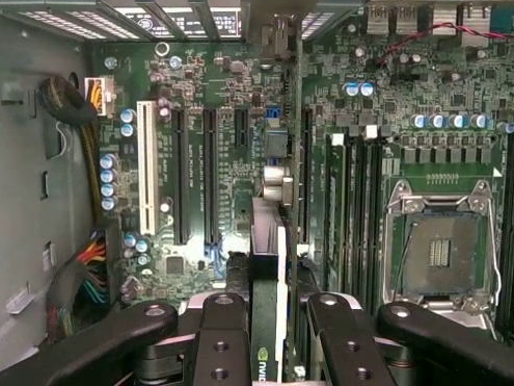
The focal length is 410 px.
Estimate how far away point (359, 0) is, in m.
0.156
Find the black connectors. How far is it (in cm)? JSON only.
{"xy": [211, 173], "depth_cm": 27.2}
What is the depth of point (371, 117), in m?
0.269
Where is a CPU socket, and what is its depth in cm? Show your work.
Location: (438, 252)
Endpoints: (440, 308), (441, 193)
Size in pixels = sqrt((441 - 440)**2 + (308 - 193)**2) = 115 px
Real size ~ 8.0 cm
Depth = focal length * real size / size in pixels = 410 * 8.0 / 115 = 28.5 cm
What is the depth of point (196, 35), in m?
0.250
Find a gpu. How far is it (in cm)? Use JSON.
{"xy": [269, 272], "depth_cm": 12.7}
